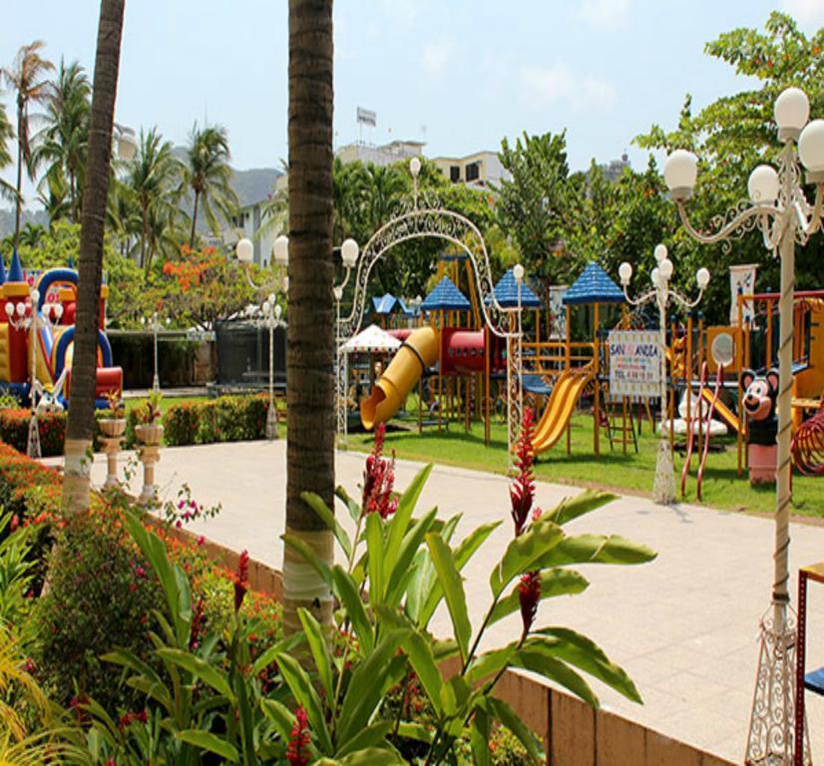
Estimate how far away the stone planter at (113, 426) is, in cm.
925.0
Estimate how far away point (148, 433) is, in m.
8.664
